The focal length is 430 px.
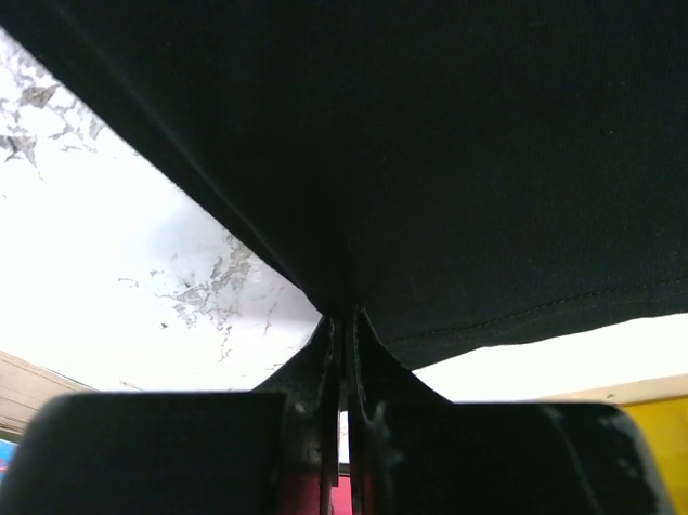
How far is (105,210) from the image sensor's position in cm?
11.6

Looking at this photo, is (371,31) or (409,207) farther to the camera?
(409,207)

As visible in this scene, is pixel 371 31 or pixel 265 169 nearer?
pixel 371 31

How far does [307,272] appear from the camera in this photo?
0.132 metres

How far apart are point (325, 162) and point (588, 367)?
0.146 m

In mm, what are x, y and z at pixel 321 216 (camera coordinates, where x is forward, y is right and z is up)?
(115, -6, 11)

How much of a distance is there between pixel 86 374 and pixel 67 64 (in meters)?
0.152

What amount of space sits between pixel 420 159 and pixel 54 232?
0.105 m

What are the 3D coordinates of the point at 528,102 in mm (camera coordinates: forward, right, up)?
(91, 40, 34)

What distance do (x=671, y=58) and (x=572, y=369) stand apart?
0.132m

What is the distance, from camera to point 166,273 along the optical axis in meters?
0.135

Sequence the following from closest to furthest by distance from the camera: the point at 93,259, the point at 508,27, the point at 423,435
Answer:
the point at 423,435, the point at 508,27, the point at 93,259

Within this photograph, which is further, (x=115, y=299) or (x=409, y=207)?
(x=115, y=299)

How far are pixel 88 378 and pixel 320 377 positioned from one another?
0.521 ft

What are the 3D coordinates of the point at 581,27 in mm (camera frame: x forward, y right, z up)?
(80, 45, 44)

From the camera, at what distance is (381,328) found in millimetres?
151

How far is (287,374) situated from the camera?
85 mm

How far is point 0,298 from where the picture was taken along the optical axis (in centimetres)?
14.7

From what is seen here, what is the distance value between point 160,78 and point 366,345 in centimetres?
7.4

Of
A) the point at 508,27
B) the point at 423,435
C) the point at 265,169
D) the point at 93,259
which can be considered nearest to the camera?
the point at 423,435

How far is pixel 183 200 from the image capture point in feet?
0.369

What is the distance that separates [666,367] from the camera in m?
0.174

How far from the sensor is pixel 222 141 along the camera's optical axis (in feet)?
0.324
